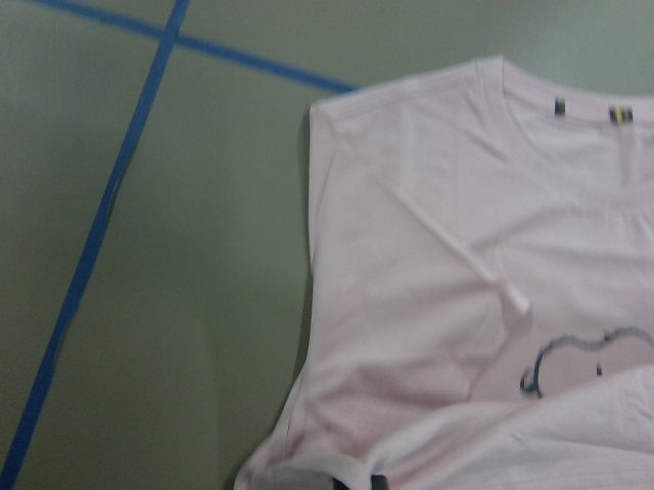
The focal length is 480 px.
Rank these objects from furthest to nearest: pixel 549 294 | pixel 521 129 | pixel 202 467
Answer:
pixel 521 129 → pixel 549 294 → pixel 202 467

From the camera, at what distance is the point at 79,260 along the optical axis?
31.0cm

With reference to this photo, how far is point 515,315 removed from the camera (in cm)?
32.8

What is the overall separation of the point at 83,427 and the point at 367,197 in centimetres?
23.5

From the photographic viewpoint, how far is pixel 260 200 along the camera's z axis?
332 millimetres

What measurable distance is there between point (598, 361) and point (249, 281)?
0.799 feet

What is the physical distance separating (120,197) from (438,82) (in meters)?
0.248

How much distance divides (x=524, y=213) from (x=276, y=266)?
18.4 centimetres

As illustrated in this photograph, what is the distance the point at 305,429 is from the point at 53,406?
0.156 m

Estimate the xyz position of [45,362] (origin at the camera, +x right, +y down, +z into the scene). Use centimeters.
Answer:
(-17.6, 7.2, 29.6)

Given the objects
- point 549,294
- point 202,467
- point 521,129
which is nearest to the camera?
point 202,467

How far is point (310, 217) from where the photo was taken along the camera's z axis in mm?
331

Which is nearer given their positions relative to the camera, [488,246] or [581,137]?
[488,246]

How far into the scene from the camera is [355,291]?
1.050ft

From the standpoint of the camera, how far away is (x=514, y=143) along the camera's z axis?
35.7cm

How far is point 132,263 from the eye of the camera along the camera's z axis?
12.36 inches

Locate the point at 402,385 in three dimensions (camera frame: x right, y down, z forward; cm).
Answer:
(4.8, 8.9, 30.7)

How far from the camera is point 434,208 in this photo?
0.340 metres

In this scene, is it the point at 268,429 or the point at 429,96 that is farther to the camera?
the point at 429,96

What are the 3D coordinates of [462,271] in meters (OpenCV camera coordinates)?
(0.093, 0.016, 0.328)

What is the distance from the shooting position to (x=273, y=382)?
311mm

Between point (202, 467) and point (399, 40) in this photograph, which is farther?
point (399, 40)

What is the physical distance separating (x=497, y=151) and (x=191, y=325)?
25.1cm
